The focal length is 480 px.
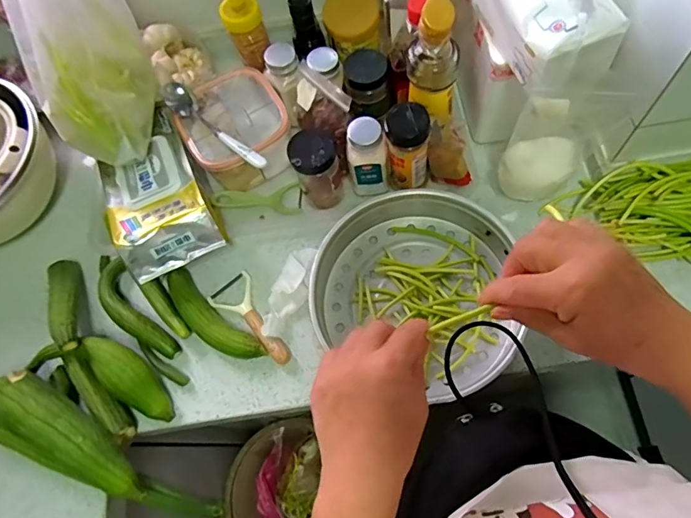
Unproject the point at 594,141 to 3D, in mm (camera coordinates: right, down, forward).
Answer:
(345, -162, 637)

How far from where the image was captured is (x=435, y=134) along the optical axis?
60.9 cm

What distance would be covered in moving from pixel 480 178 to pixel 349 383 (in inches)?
17.45

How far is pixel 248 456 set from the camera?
105.4 cm

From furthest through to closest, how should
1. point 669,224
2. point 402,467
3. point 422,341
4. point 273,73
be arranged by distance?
point 273,73 → point 669,224 → point 422,341 → point 402,467

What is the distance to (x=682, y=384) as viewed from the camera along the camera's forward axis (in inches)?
10.82

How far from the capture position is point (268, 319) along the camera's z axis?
0.60 meters

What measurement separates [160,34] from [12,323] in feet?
1.48

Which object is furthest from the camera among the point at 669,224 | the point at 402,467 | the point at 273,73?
the point at 273,73

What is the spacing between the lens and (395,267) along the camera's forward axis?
2.038ft

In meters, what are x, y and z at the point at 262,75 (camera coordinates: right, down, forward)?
(-0.112, -0.251, 0.660)

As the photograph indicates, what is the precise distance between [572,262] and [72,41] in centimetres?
56.4

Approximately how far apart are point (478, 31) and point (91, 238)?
587mm

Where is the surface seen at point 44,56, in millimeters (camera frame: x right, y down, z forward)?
(-321, -217, 535)

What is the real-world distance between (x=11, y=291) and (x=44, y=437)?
252mm

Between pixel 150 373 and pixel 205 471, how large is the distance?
52.0cm

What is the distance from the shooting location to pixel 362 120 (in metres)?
0.59

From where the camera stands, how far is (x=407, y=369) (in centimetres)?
30.9

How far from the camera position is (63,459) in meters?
0.52

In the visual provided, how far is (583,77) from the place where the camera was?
0.50m

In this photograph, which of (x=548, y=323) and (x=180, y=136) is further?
(x=180, y=136)

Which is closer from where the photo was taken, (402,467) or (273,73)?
(402,467)

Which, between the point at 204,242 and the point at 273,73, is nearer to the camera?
the point at 204,242
